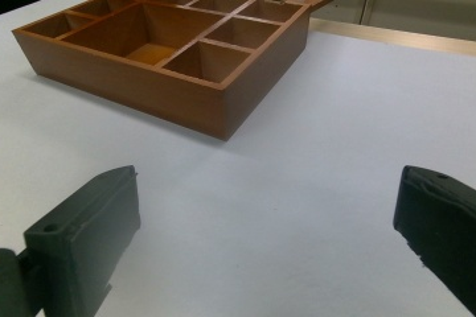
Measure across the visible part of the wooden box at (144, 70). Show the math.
True size ≈ 28.0 cm
Endpoints: (35, 70), (286, 70)
Size in the image = 286 - 35 = 251 px
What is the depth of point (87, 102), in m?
0.286
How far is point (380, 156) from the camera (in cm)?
22.0
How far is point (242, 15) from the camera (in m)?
0.319
